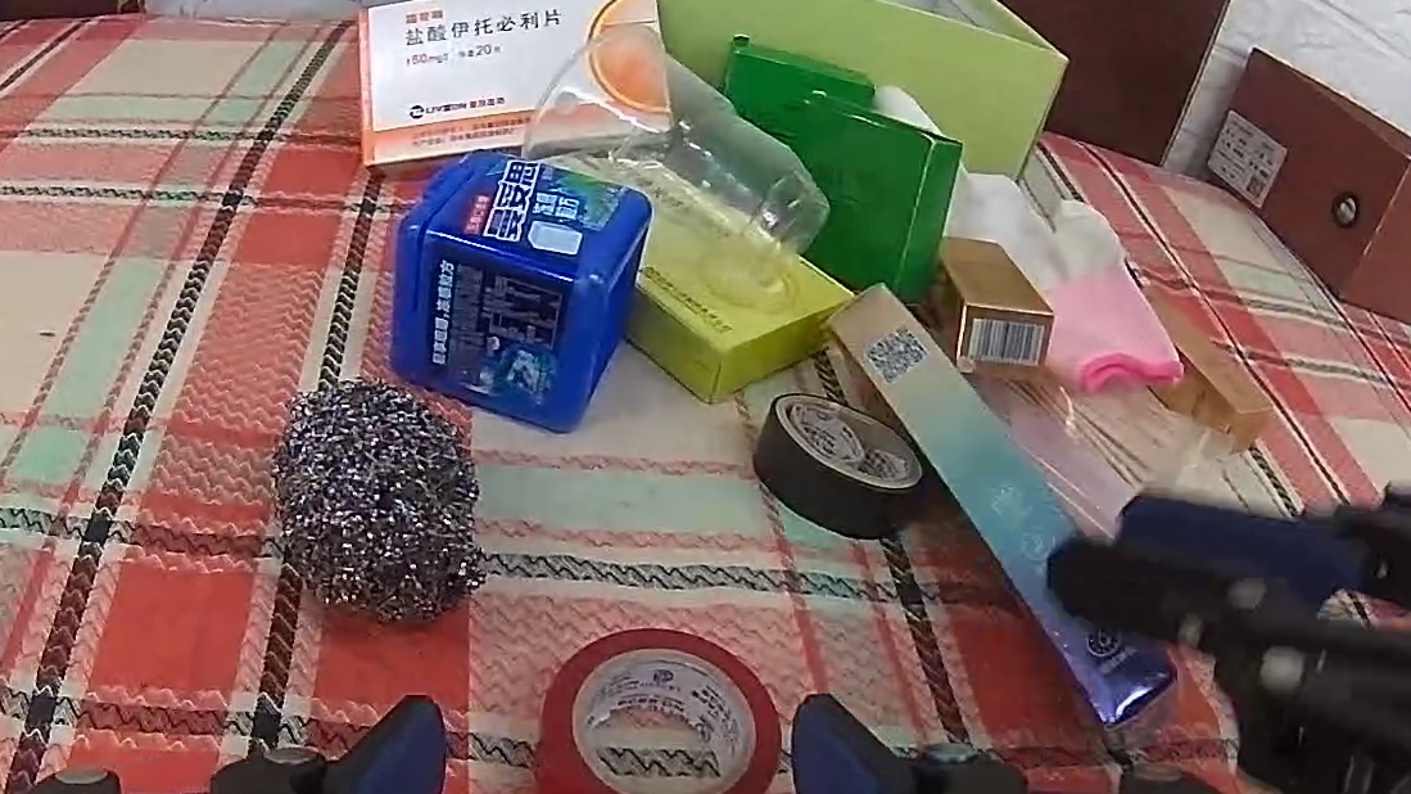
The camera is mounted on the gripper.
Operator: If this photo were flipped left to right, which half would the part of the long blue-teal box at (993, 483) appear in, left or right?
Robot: left
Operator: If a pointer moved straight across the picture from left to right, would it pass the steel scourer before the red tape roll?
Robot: yes
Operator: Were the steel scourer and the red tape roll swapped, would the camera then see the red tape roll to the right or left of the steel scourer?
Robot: left
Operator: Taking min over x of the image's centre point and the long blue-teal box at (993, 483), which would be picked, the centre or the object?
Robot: the centre
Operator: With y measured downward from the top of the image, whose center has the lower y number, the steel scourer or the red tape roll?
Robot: the steel scourer
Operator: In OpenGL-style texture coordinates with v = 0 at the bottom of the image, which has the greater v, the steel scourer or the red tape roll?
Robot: the steel scourer
